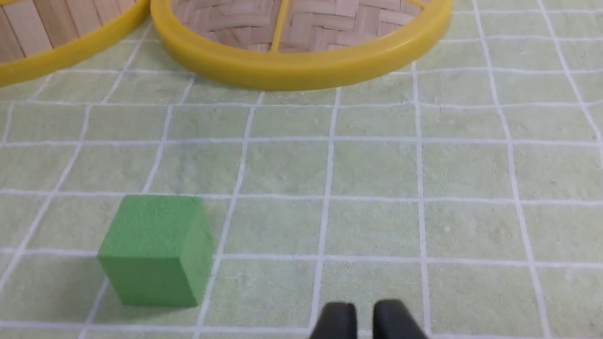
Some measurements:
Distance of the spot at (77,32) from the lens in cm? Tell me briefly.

Its depth is about 41.6 cm.

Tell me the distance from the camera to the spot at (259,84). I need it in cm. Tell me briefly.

I'd estimate 38.0 cm.

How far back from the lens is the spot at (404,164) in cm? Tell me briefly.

Maybe 31.8 cm.

